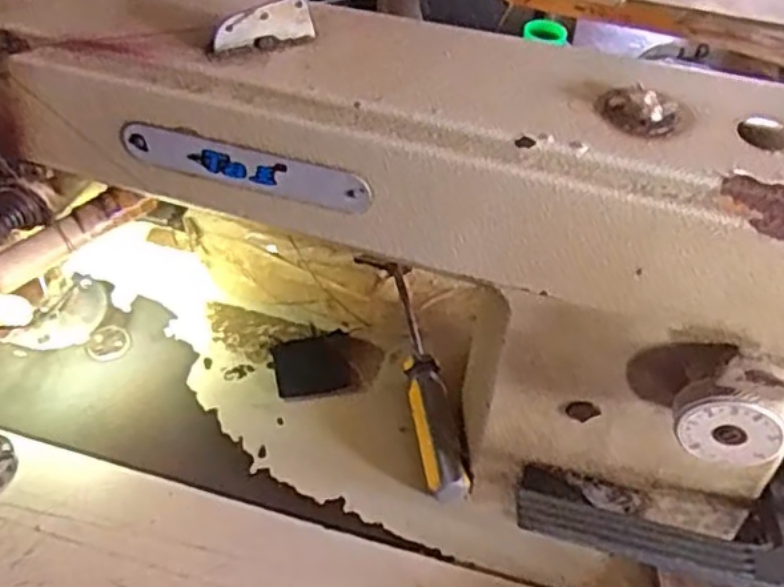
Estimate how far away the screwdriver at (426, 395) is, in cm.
46.1
